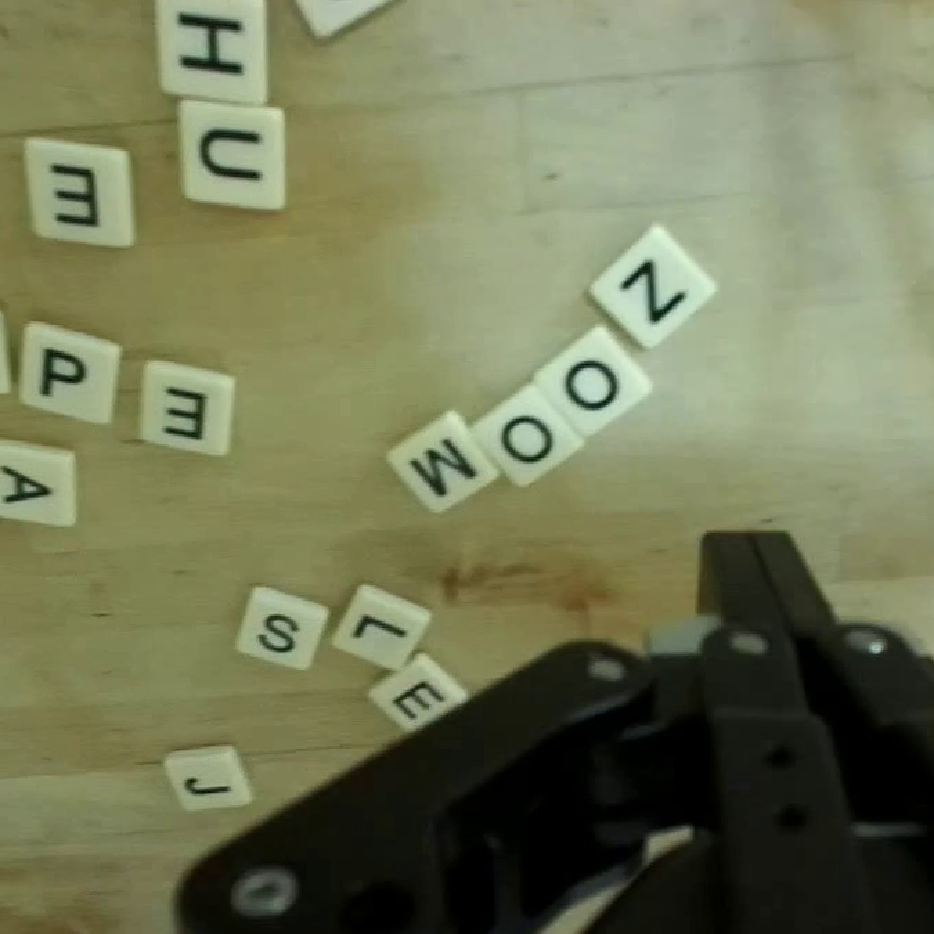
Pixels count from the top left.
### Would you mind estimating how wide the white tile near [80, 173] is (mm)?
Maybe 20 mm.

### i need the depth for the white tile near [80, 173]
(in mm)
That's 193 mm.

